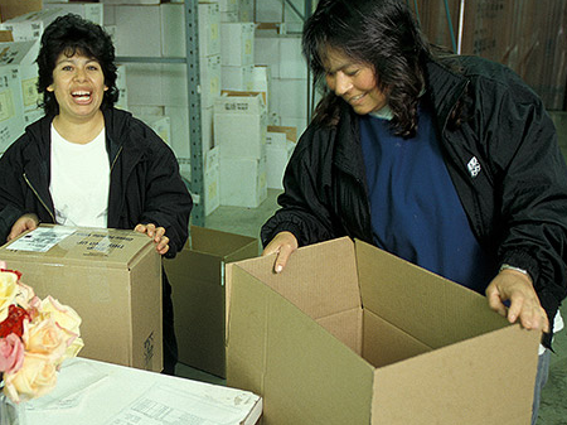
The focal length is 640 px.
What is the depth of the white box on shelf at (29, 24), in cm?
253.4
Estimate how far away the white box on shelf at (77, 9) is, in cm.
309.4
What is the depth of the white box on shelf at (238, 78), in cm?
437.5
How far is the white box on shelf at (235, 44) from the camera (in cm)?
426.6
